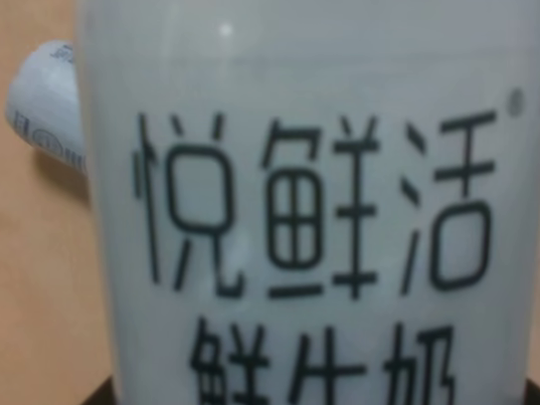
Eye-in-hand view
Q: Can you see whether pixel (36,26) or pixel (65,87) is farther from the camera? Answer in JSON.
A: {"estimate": "pixel (36,26)"}
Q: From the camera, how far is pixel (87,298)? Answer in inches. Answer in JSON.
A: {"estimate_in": 11.3}
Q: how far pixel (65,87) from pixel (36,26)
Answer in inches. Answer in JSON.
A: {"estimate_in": 2.9}
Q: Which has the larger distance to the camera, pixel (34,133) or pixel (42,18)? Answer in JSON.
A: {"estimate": "pixel (42,18)"}
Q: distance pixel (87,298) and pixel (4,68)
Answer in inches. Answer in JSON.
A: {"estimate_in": 4.8}
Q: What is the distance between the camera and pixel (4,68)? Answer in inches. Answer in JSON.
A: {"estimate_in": 11.9}
